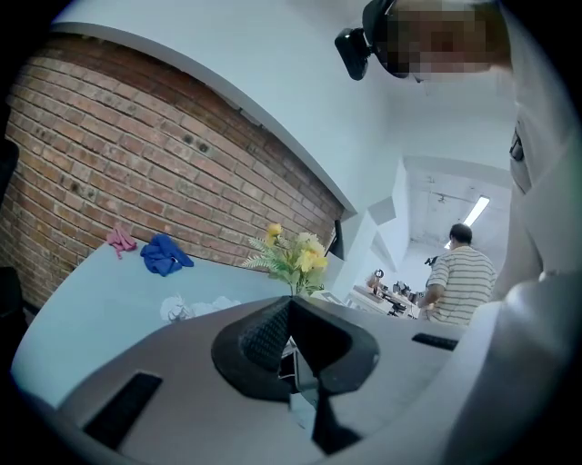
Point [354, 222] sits 104 cm from the camera.
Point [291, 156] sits 70 cm from the camera.
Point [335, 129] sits 67 cm from the camera.
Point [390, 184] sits 91 cm from the camera.
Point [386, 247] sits 190 cm from the camera.
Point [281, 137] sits 56 cm from the camera.
